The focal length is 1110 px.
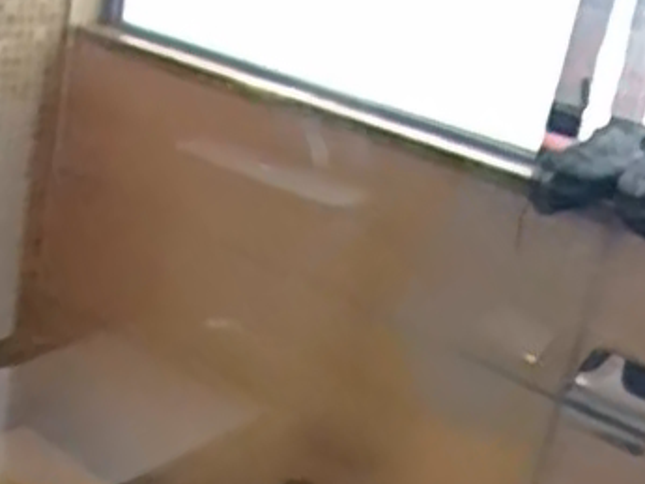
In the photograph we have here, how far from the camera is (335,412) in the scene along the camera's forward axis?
1489 millimetres

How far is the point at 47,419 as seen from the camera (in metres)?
1.704

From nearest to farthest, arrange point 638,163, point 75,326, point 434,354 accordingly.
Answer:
point 638,163 → point 434,354 → point 75,326

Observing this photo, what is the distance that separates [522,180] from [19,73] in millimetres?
714

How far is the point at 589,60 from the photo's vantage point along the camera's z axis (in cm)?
136.9

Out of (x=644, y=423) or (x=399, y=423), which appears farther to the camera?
(x=399, y=423)

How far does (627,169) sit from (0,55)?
0.836m

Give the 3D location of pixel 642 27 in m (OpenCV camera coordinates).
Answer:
(0.379, -0.258, 1.383)

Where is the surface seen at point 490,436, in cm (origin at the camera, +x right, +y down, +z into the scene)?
(20.7, 24.3, 143.2)

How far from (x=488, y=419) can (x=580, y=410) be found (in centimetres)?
11.3

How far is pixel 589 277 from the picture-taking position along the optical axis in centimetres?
132.7

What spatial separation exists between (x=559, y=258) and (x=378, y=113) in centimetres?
28.0

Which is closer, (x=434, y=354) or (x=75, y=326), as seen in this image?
(x=434, y=354)

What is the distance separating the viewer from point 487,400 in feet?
4.662

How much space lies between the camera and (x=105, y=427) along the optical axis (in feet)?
5.700

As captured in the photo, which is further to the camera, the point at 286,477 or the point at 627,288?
the point at 286,477

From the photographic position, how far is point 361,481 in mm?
1507

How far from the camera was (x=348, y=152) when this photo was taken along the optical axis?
1.457 m

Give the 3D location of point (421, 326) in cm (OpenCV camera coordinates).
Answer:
(12.3, 10.6, 143.0)

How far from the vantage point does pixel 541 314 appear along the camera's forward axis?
1363mm

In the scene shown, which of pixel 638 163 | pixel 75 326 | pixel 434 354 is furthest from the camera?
pixel 75 326

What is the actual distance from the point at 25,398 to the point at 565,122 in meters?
0.884

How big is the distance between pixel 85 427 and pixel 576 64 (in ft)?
2.995
